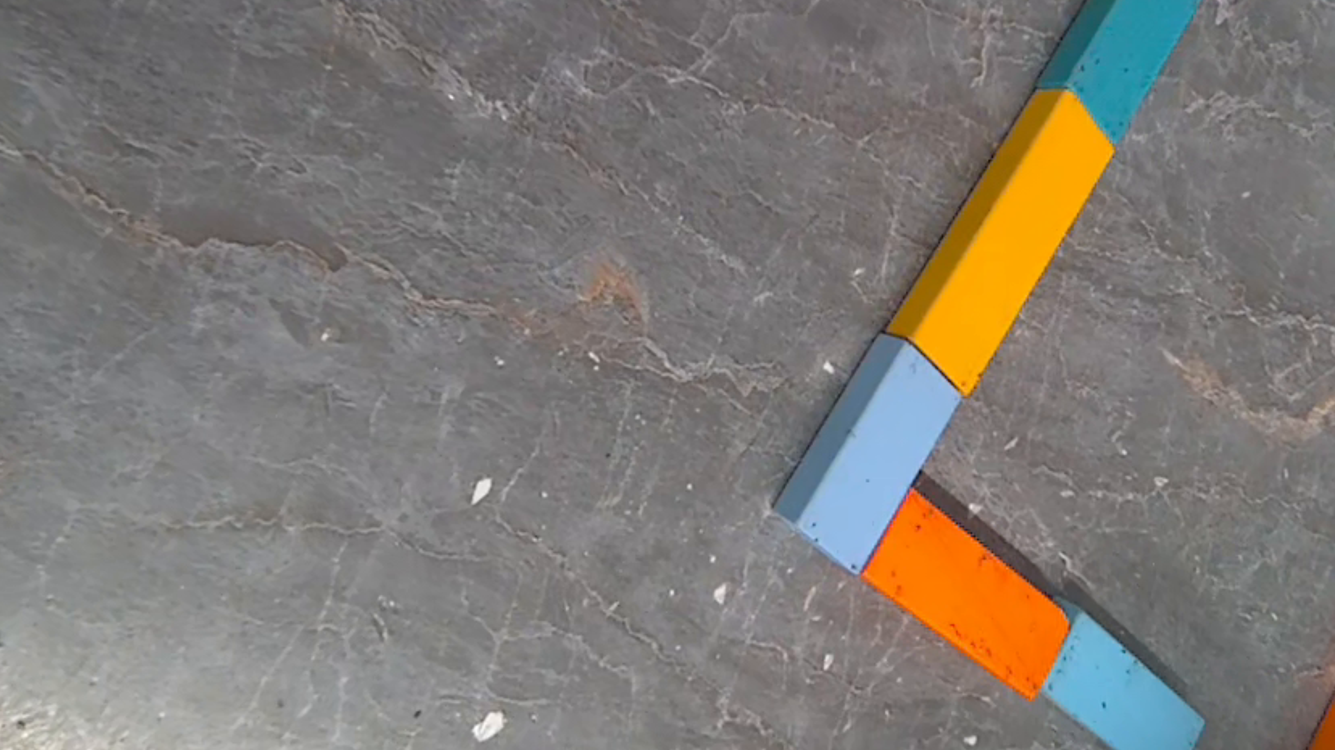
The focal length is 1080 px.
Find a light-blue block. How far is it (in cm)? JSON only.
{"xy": [892, 413], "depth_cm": 31.5}
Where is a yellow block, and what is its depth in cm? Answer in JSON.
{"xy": [1000, 245], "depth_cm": 32.7}
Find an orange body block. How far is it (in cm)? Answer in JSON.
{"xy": [968, 595], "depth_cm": 33.9}
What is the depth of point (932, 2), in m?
0.322
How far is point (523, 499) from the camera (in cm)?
27.9
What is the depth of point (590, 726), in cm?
29.7
